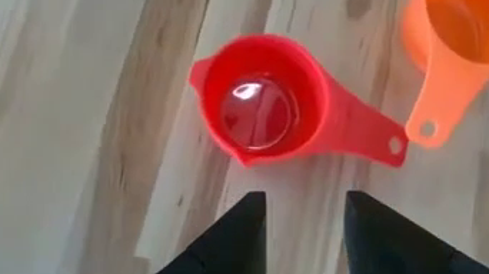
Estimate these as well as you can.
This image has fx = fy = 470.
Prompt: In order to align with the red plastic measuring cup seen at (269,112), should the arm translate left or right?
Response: It's left for the red plastic measuring cup seen at (269,112).

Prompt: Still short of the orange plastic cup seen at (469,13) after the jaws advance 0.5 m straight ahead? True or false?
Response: False.

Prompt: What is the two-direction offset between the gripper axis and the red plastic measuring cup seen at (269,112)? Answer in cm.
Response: To center the red plastic measuring cup seen at (269,112) on the tool axis, the gripper moves 1.0 cm left and 3.3 cm down.

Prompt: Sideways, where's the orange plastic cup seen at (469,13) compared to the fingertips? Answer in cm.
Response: Around 14.5 cm right.

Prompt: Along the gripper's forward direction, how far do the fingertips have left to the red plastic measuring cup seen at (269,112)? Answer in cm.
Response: 18.7 cm in the pointing direction.

